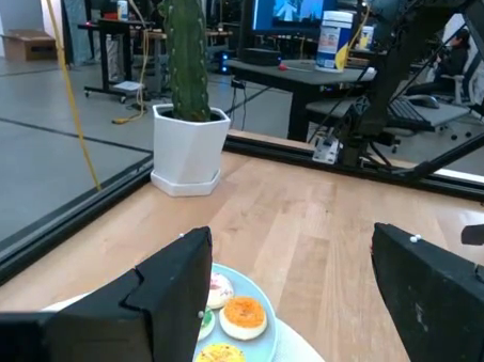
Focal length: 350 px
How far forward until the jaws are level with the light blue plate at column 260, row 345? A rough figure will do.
0.17 m
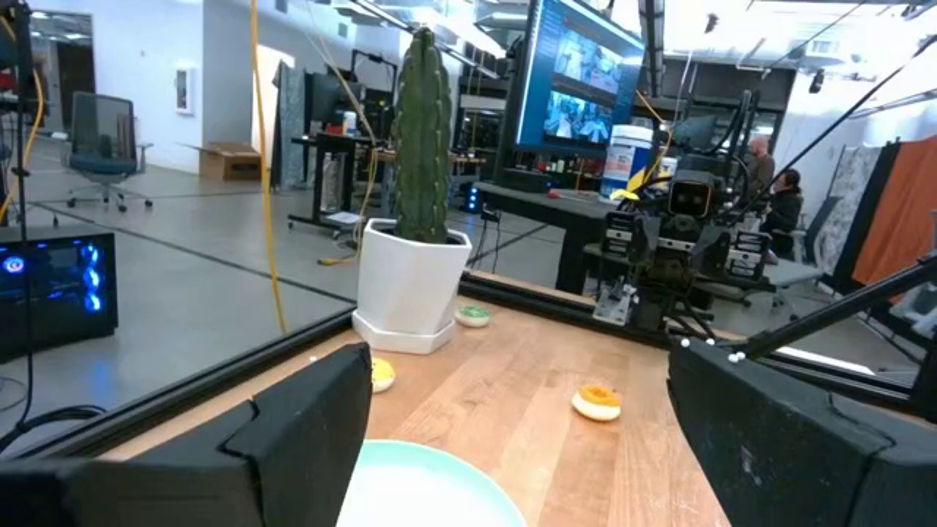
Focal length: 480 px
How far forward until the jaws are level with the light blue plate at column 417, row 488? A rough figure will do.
0.17 m
